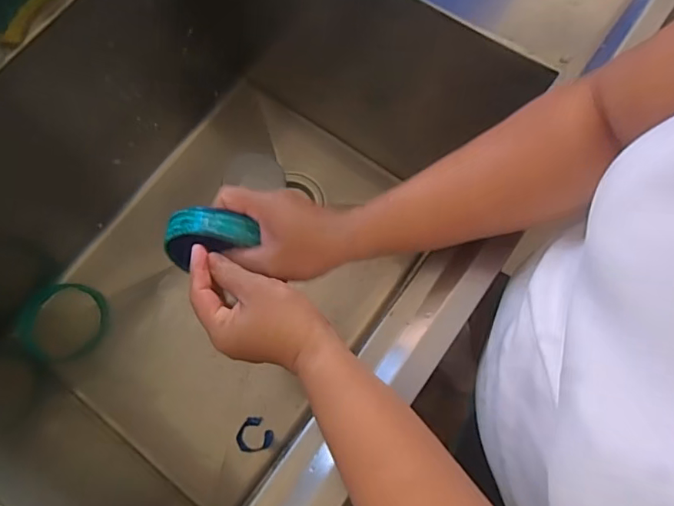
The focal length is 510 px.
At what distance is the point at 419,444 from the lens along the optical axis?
0.350 metres

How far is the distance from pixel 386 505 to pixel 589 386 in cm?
14.8

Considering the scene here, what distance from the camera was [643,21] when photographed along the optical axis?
529 mm

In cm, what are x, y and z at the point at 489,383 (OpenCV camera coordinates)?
(11.6, 10.0, 41.4)

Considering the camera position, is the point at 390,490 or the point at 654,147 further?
the point at 390,490

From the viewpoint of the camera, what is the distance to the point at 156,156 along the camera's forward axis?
1018mm

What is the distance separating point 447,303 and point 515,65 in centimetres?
26.9

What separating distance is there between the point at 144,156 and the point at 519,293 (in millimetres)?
837

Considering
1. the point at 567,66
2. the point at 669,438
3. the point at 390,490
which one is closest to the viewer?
the point at 669,438

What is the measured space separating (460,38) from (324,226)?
28.4cm

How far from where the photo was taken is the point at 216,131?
2.932 feet

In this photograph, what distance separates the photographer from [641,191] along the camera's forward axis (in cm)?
24.0

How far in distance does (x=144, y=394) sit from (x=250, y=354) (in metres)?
0.834

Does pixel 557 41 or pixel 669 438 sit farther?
pixel 557 41

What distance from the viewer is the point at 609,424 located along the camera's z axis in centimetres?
21.4

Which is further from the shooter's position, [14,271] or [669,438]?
[14,271]

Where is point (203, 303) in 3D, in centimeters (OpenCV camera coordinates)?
(-10.8, 4.0, 40.0)

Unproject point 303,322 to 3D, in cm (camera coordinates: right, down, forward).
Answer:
(-2.7, 5.2, 38.9)

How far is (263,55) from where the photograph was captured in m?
0.914

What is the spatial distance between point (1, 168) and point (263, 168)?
1.525ft

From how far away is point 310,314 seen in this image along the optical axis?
39.4cm

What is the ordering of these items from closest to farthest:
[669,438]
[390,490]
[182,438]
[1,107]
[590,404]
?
1. [669,438]
2. [590,404]
3. [390,490]
4. [1,107]
5. [182,438]

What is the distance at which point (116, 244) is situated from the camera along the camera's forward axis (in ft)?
2.702
